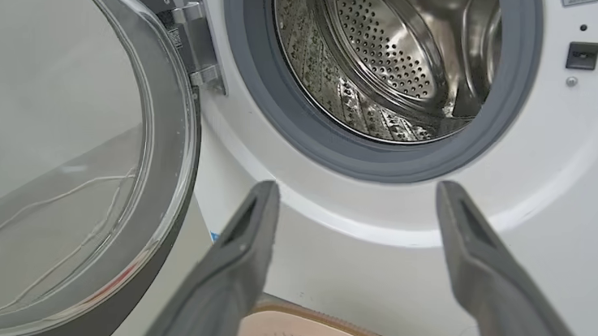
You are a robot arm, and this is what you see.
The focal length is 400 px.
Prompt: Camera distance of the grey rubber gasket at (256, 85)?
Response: about 0.516 metres

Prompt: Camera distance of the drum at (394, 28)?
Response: about 0.763 metres

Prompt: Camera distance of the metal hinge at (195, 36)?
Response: about 0.502 metres

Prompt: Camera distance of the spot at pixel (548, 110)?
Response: about 0.339 metres

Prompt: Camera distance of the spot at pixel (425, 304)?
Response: about 0.530 metres

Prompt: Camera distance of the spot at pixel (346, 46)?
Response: about 0.831 metres

